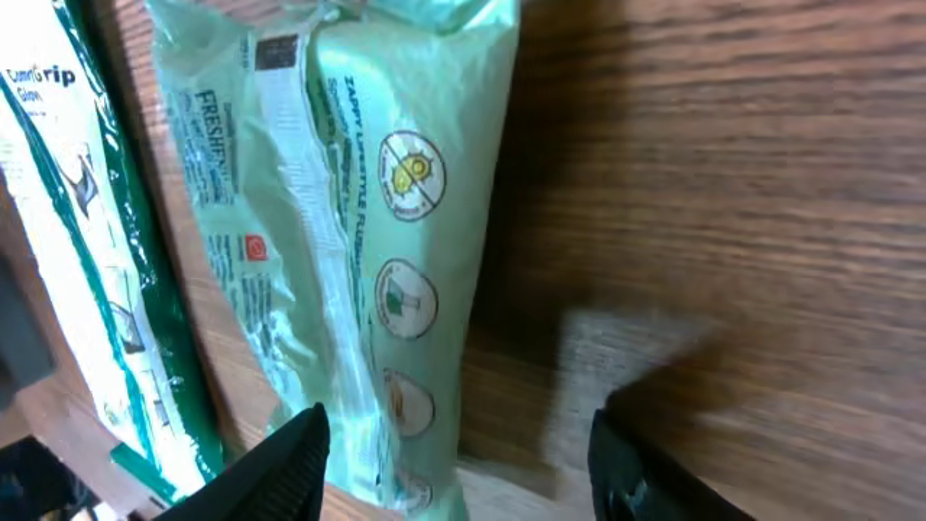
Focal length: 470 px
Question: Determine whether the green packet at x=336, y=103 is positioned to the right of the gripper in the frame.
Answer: nope

